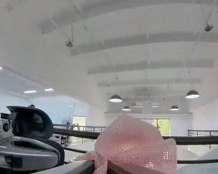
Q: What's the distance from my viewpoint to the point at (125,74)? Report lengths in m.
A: 5.759 m
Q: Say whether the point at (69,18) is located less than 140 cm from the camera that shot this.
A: no
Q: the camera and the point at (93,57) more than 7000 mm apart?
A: no
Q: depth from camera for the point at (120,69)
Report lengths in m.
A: 5.342 m
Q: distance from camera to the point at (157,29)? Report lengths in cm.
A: 335.7 cm
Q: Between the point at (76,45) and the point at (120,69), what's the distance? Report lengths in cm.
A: 225.0 cm
